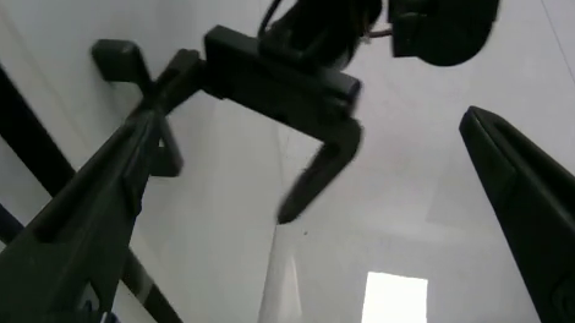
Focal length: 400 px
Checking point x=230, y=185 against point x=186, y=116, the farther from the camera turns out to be point x=230, y=185.
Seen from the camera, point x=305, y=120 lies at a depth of 28 centimetres.
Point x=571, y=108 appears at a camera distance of 110 centimetres.
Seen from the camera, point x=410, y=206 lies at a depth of 92 centimetres.
